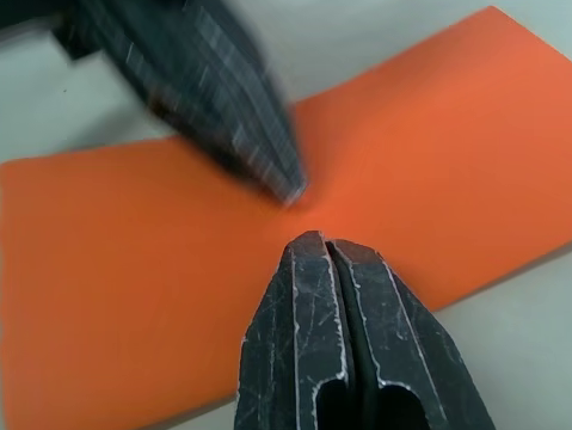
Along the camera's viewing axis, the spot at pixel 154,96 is 10.7 cm out.
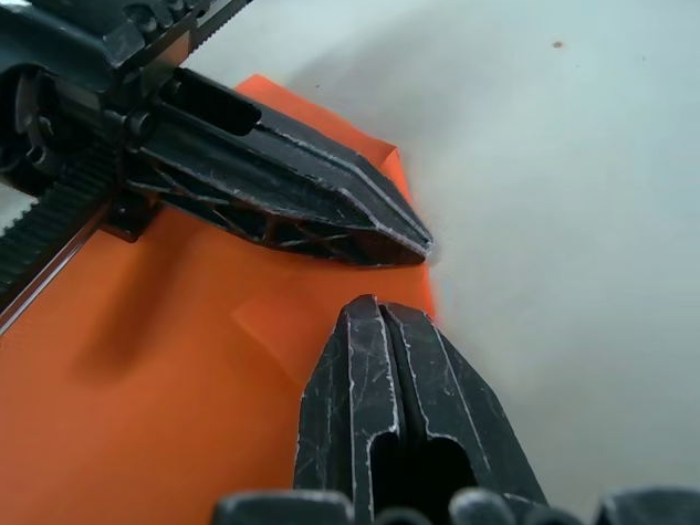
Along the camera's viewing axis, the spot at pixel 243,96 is 10.2 cm out.
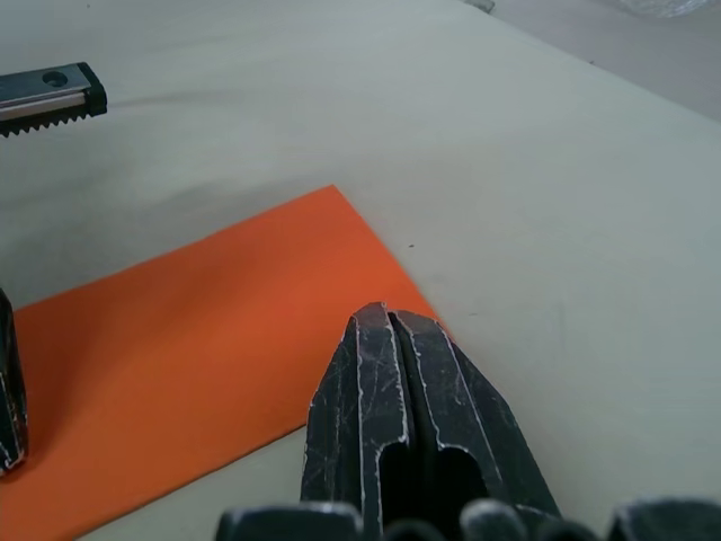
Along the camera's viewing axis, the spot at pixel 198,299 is 11.7 cm out.
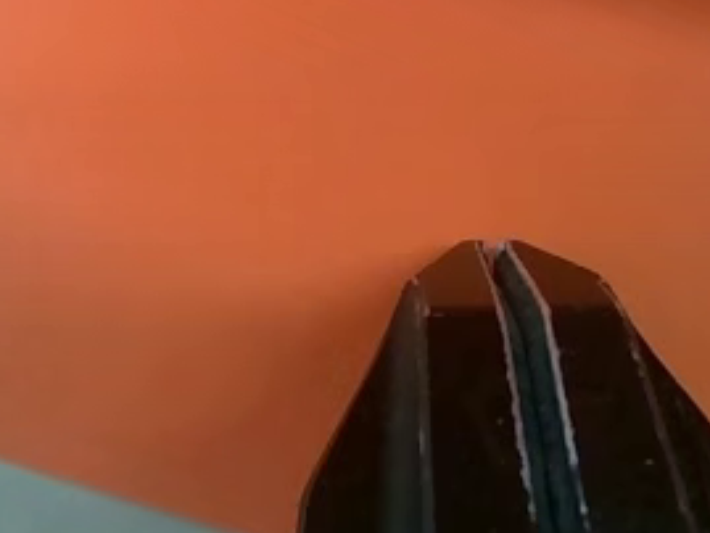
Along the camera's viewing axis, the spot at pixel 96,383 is 9.9 cm out.
